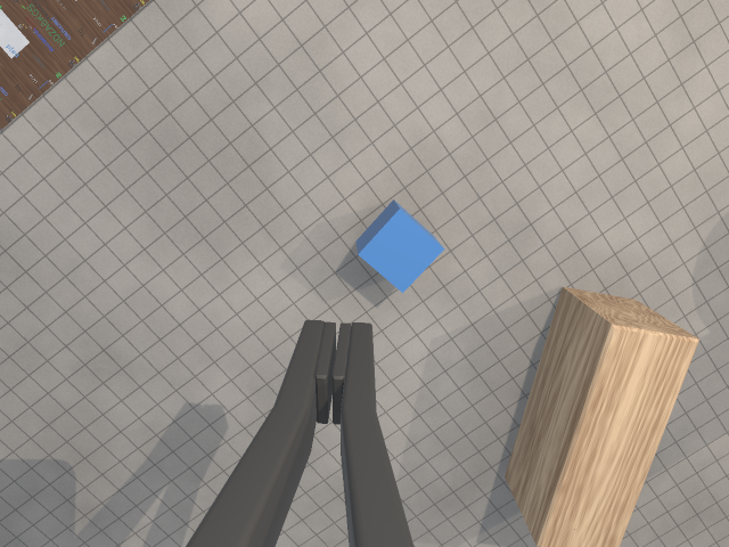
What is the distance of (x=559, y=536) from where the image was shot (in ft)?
0.826

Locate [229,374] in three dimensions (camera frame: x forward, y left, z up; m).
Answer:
(0.280, 0.070, -0.052)

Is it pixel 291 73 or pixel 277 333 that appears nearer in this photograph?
pixel 291 73

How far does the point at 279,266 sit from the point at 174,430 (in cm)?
10.7

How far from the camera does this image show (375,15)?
236 millimetres

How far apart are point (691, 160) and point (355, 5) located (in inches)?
6.86

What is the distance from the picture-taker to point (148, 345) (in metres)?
0.273

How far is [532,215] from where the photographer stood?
0.866ft

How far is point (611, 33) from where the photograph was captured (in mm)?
242

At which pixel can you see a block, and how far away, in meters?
[595, 417], 0.235 meters

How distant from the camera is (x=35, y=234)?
10.05 inches

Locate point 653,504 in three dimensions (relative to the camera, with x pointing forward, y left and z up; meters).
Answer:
(0.315, -0.168, -0.134)

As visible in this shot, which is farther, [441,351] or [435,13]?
[441,351]

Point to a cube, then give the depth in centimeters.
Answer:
[398,246], 23.7 centimeters

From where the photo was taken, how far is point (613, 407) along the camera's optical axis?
0.234 m

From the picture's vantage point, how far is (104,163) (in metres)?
0.248

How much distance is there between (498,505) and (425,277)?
0.474 feet

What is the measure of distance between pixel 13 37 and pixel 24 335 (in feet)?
3.409

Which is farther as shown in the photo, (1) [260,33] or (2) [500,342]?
(2) [500,342]
